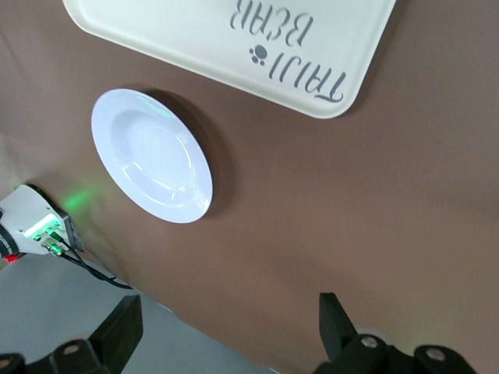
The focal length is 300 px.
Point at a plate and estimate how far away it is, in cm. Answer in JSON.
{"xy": [151, 155], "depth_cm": 47.1}
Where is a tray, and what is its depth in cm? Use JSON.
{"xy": [299, 54], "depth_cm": 29.2}
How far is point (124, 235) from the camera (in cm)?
69.9
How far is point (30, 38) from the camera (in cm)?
46.9
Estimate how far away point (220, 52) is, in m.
0.328
